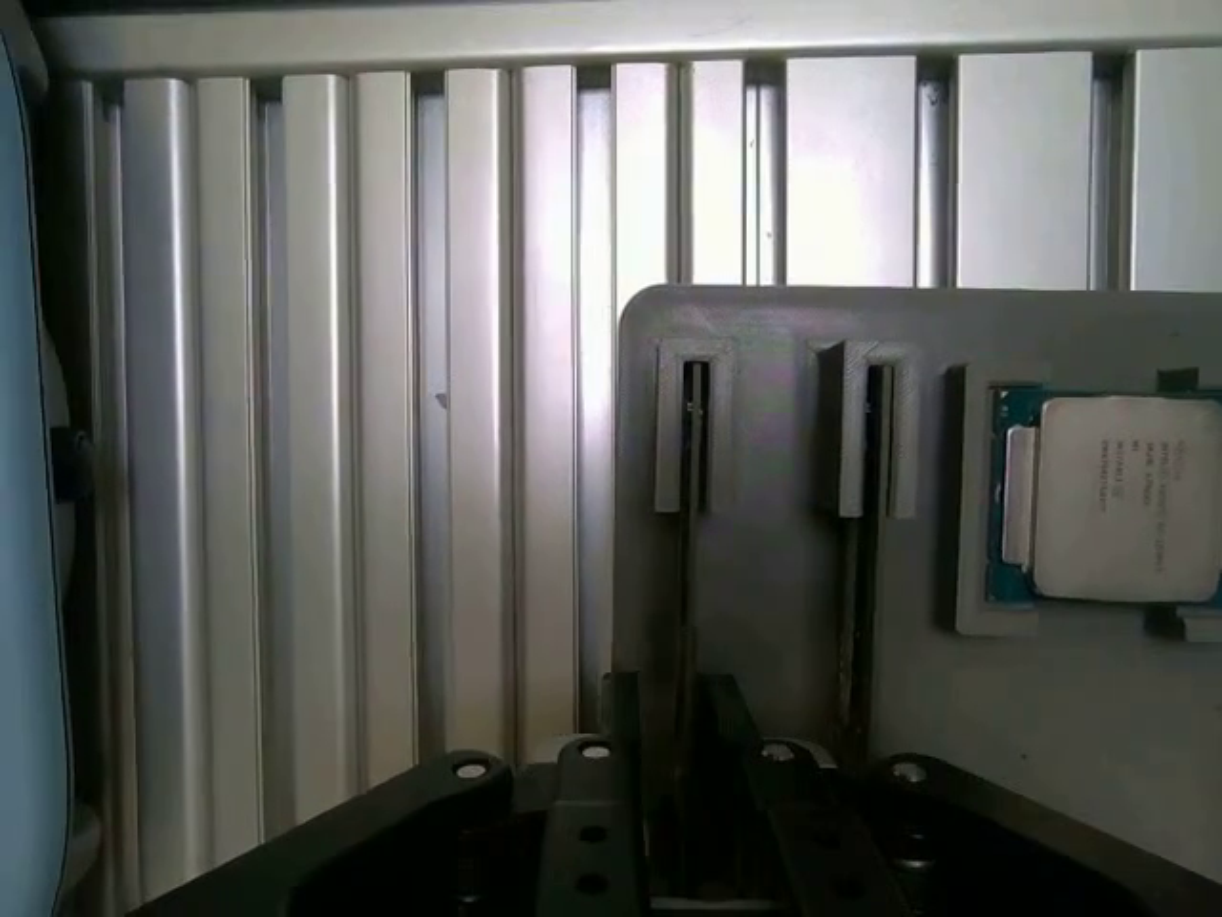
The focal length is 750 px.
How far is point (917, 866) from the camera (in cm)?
9.5
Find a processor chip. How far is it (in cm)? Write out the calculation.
Pixel: (1131, 467)
Edges: (1125, 601), (1131, 397)
Span in the image = sqrt((1131 - 1125)^2 + (601 - 397)^2) = 204 px
Real span: about 4.2 cm
Depth = focal length * real span / span in the image = 750 * 4.2 / 204 = 15.4 cm
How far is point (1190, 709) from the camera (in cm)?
16.7
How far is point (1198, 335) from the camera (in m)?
0.164
